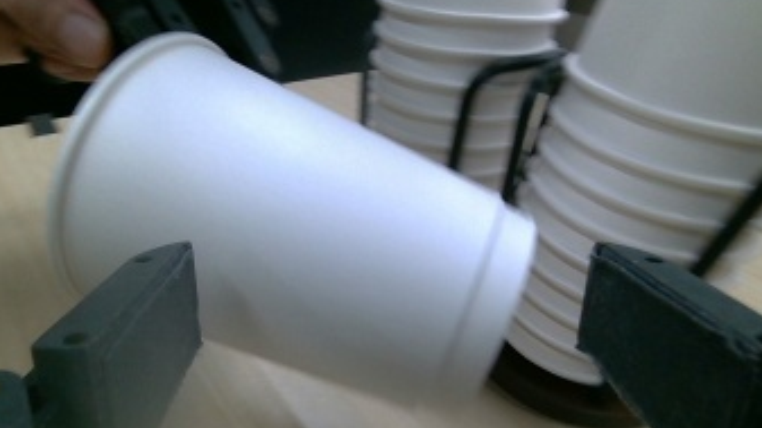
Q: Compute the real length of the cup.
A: Roughly 0.119 meters at its longest.
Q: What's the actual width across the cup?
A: It's about 0.070 meters across.
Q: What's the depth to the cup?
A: Somewhere near 0.121 meters.
